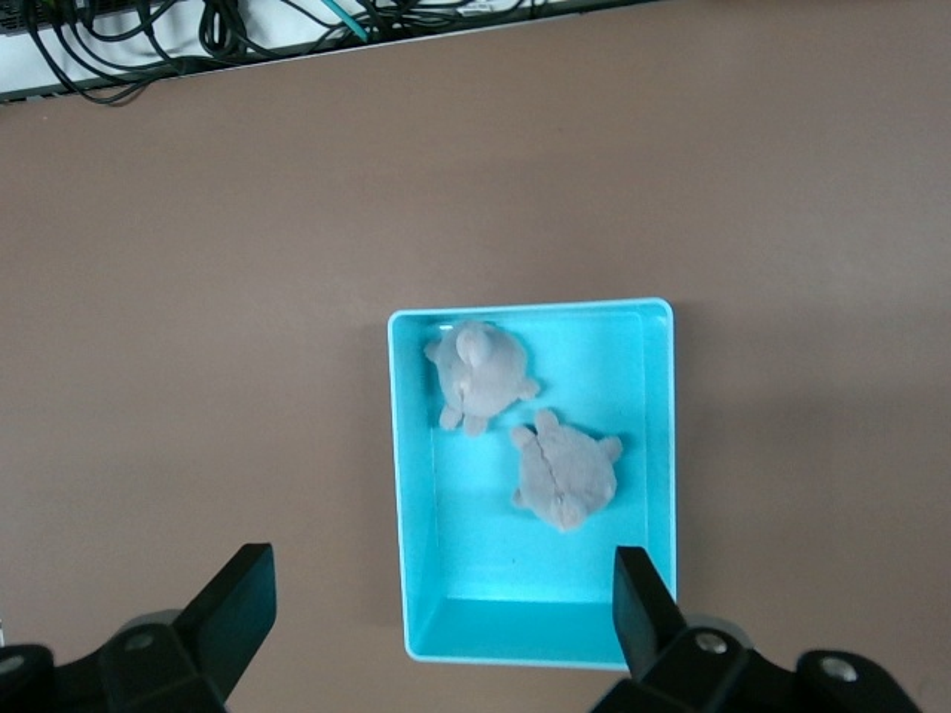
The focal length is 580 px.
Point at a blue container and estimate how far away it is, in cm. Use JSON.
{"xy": [500, 587], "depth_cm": 61.2}
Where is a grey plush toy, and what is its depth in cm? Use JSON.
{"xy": [566, 474], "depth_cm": 52.4}
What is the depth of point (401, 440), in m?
0.524
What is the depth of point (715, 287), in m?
0.558
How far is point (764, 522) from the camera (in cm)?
56.9
